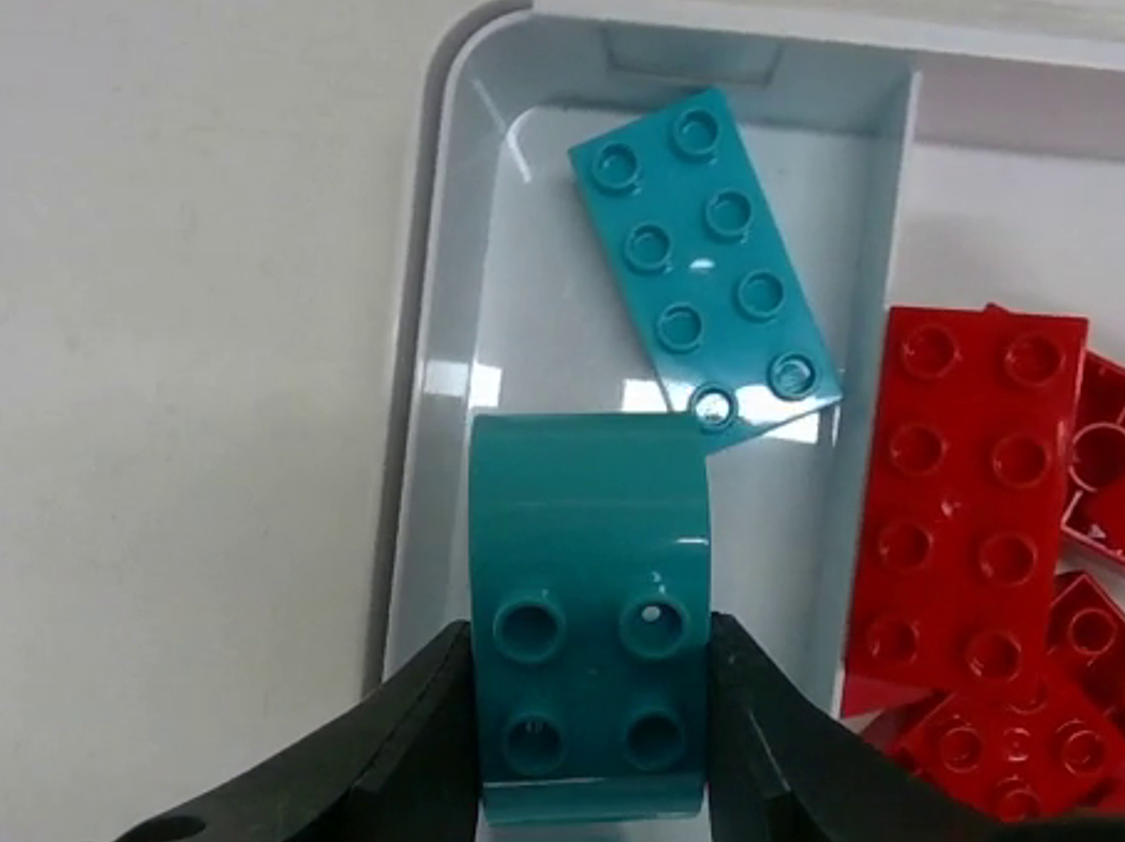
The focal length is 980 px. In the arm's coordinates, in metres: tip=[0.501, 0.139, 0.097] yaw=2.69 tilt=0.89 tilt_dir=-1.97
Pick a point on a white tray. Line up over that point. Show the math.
White tray: at (1098, 182)
Where the gripper would land: (597, 638)
Error right in the picture ≈ 0.098 m
Error up in the picture ≈ 0.086 m
Picture right, in the arm's axes = (cos(yaw), sin(yaw)) = (cos(2.69), sin(2.69)) = (-0.900, 0.436)
Picture up, in the arm's axes = (-sin(yaw), cos(yaw)) = (-0.436, -0.900)
Move = error right × picture right + error up × picture up = 0.098 × (-0.900, 0.436) + 0.086 × (-0.436, -0.900) = (-0.126, -0.035) m
Target = tip + move = (0.501, 0.139) + (-0.126, -0.035) = (0.375, 0.104) m
Length of the move = √((-0.126)² + (-0.035)²) = 0.131 m
Lined up before the move (within 0.02 m)? 0.131 ≥ 0.02, so no
